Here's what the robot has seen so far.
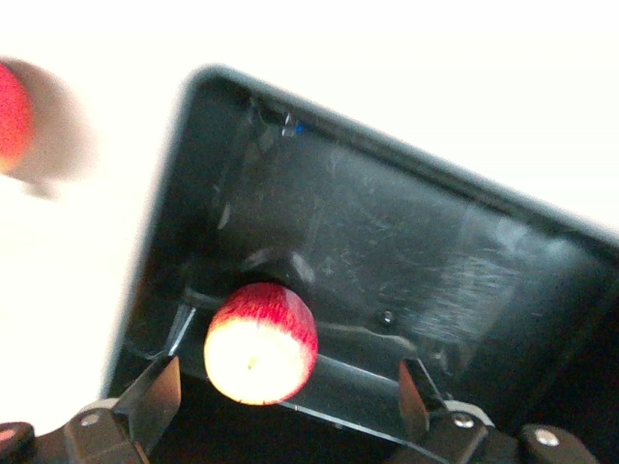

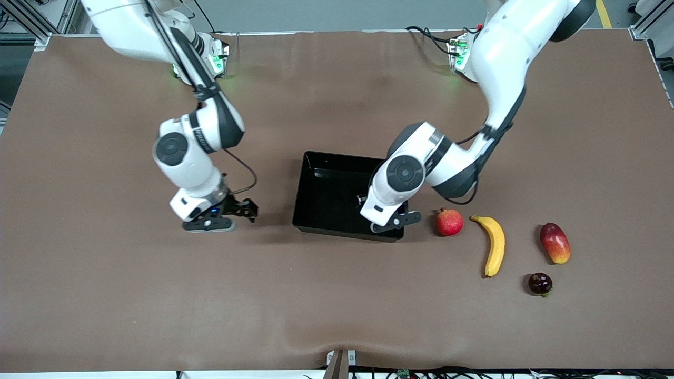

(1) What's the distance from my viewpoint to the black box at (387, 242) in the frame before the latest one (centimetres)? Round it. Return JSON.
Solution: {"answer_cm": 27}
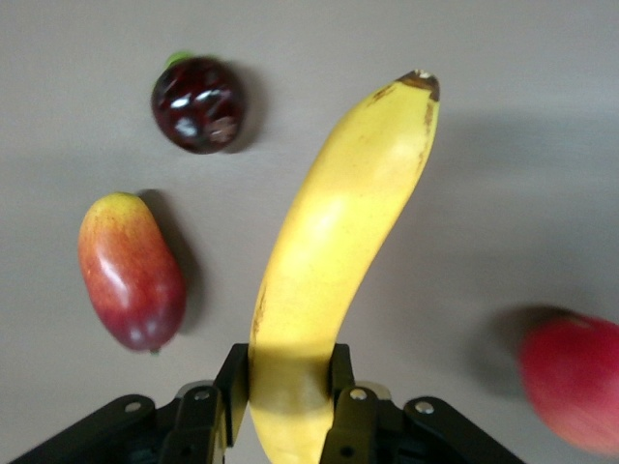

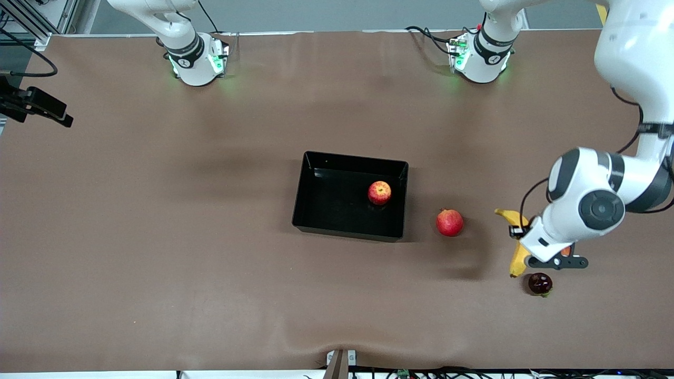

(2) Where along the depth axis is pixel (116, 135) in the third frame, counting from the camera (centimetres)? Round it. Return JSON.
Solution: {"answer_cm": 29}
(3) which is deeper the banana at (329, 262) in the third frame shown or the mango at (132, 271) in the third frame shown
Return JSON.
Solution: {"answer": "mango"}
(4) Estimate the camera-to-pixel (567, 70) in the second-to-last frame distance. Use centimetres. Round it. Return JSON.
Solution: {"answer_cm": 23}
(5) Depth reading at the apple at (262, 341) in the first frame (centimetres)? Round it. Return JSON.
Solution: {"answer_cm": 22}
